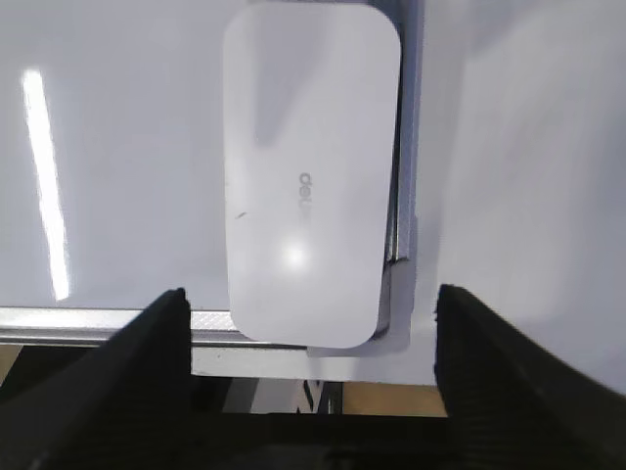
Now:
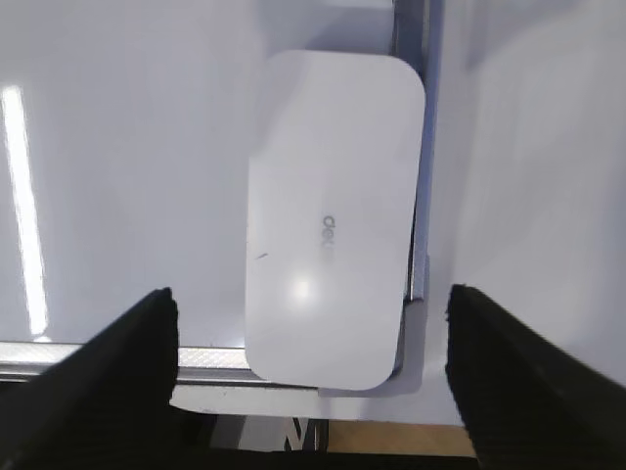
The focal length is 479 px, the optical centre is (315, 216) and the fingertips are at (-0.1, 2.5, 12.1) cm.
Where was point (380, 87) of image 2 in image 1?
[353, 37]
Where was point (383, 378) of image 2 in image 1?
[367, 337]
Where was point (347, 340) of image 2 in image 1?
[330, 299]
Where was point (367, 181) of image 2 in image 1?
[342, 138]
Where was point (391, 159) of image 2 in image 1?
[367, 113]
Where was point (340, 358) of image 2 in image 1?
[324, 317]
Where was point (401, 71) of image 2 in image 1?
[373, 19]
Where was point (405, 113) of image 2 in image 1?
[379, 63]
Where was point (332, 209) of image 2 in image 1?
[308, 166]
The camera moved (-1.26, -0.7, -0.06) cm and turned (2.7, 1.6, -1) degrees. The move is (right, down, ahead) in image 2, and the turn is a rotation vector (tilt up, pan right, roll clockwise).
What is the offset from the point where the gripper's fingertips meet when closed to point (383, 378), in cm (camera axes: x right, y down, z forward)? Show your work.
Match in image 1: (367, 337)
Lens distortion: small
Corrected for the turn = (367, 337) rotated by (-2.7, -1.6, 1) degrees = (352, 362)
Parallax in x = 352 - 383 = -31 px
Pixels from centre = 352 - 315 = 37 px
Depth = (focal length · move right - pixels from centre · move ahead) / parallax = (479 · (-1.26) - 37 · (-0.06)) / (-31) = (-603.54 - (-2.22)) / (-31) = -601.32 / (-31) = 19.4 cm
Right of the camera = (x - centre x) · depth / focal length = (383 - 315) · 19.4 / 479 = 2.8 cm
Down from the camera = (y - centre y) · depth / focal length = (378 - 216) · 19.4 / 479 = 6.6 cm
Offset = (right, down, depth) - fingertips = (2.8, 6.6, 19.4) - (-0.1, 2.5, 12.1) = (2.9, 4.1, 7.3) cm
If I closed now, would that point be between the fingertips? no
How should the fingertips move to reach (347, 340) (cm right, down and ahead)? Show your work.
Match in image 1: (330, 299)
Lens distortion: small
Corrected for the turn = (330, 299) rotated by (-2.7, -1.6, 1) degrees = (315, 323)
Parallax in x = 315 - 347 = -32 px
Pixels from centre = 315 - 315 = 0 px
Depth = (focal length · move right - pixels from centre · move ahead) / parallax = (479 · (-1.26) - 0 · (-0.06)) / (-32) = (-603.54 - 0) / (-32) = -603.54 / (-32) = 18.9 cm
Right of the camera = (x - centre x) · depth / focal length = (347 - 315) · 18.9 / 479 = 1.3 cm
Down from the camera = (y - centre y) · depth / focal length = (340 - 216) · 18.9 / 479 = 4.9 cm
Offset = (right, down, depth) - fingertips = (1.3, 4.9, 18.9) - (-0.1, 2.5, 12.1) = (1.4, 2.4, 6.8) cm
If I closed now, would that point be between the fingertips? no
